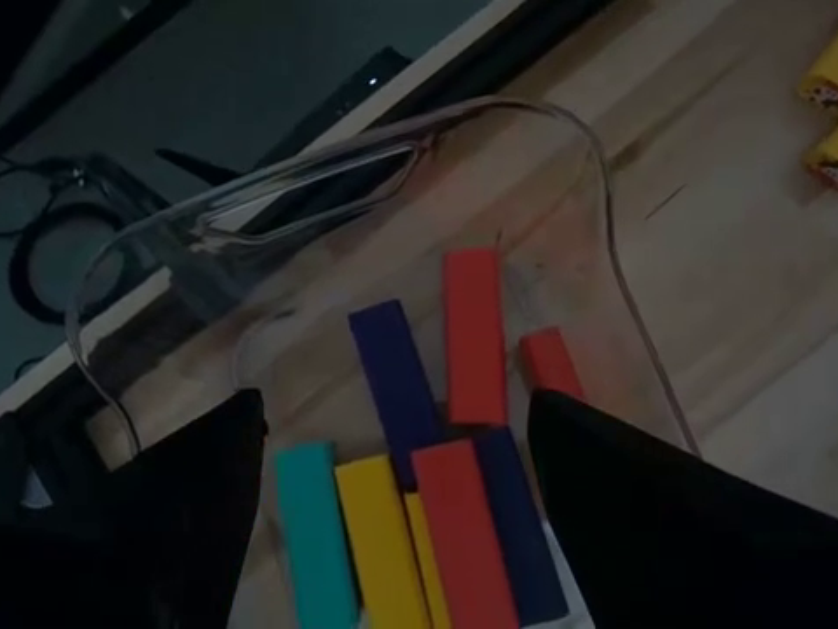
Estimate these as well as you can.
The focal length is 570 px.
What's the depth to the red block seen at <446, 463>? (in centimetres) Its depth is about 21.8 cm.
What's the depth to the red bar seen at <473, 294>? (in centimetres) Its depth is about 24.3 cm.
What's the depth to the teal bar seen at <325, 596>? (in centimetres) Its depth is about 22.9 cm.
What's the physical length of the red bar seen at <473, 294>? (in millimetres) It's about 74 mm long.
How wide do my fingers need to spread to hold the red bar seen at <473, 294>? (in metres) Roughly 0.024 m.
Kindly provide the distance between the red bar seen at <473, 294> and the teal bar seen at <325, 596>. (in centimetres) Estimated: 13.9 cm.
